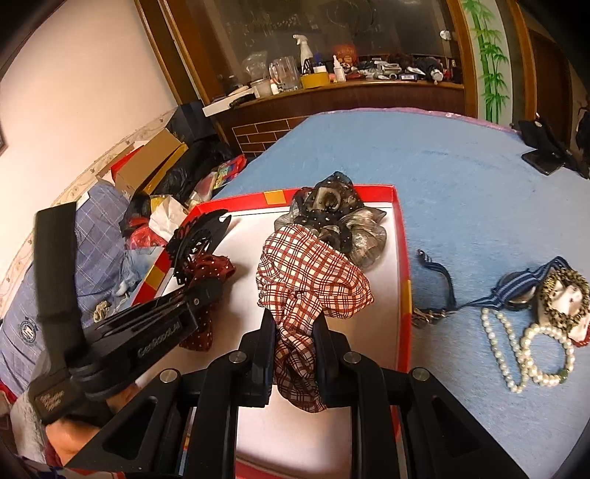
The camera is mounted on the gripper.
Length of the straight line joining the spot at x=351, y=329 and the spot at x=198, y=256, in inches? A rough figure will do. My estimate is 6 in.
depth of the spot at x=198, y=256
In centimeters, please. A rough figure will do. Estimated at 20 cm.
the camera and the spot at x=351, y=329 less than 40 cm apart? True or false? True
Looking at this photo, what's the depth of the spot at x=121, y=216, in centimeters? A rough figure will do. Depth: 91 cm.
